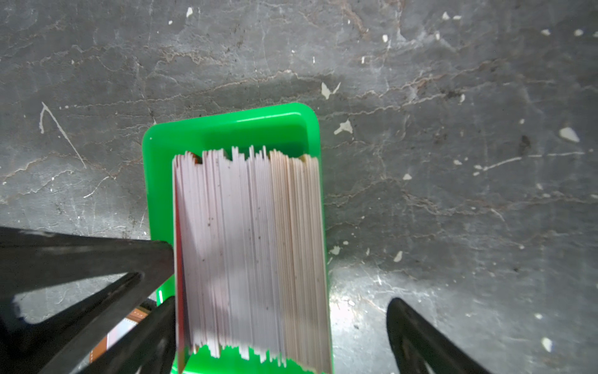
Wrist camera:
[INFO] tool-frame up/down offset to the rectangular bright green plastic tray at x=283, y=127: 67 mm up
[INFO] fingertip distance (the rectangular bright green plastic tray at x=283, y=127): 77 mm
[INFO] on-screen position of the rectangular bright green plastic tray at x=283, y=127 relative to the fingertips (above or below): above
